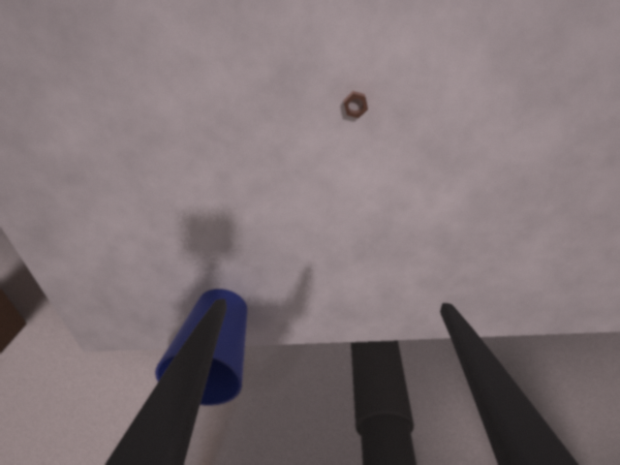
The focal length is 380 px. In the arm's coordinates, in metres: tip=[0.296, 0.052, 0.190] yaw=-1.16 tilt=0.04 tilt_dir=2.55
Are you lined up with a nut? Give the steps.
Nut: at (358, 111)
Going straight down, the gripper lands at: (331, 129)
Offset right in the picture: about 0.023 m
Offset up in the picture: about 0.018 m
Picture right, in the arm's axes = (cos(yaw), sin(yaw)) = (cos(-1.16), sin(-1.16)) = (0.399, -0.917)
Picture up, in the arm's axes = (-sin(yaw), cos(yaw)) = (0.917, 0.399)
Move = offset right * picture right + offset up * picture up = 0.023 * (0.399, -0.917) + 0.018 * (0.917, 0.399) = (0.026, -0.014) m
Goal = tip + move = (0.296, 0.052) + (0.026, -0.014) = (0.322, 0.038) m
Distance to move = sqrt(0.026^2 + (-0.014)^2) = 0.030 m
Lined up (within 0.02 m)? 0.030 >= 0.02, so no
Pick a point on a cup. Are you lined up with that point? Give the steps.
Cup: at (226, 349)
Going straight down, the gripper lands at: (331, 129)
Offset right in the picture: about -0.099 m
Offset up in the picture: about -0.201 m
Picture right, in the arm's axes = (cos(yaw), sin(yaw)) = (cos(-1.16), sin(-1.16)) = (0.399, -0.917)
Picture up, in the arm's axes = (-sin(yaw), cos(yaw)) = (0.917, 0.399)
Move = offset right * picture right + offset up * picture up = -0.099 * (0.399, -0.917) + (-0.201) * (0.917, 0.399) = (-0.224, 0.011) m
Goal = tip + move = (0.296, 0.052) + (-0.224, 0.011) = (0.072, 0.063) m
Distance to move = sqrt((-0.224)^2 + 0.011^2) = 0.224 m
Lined up (within 0.02 m)? 0.224 >= 0.02, so no
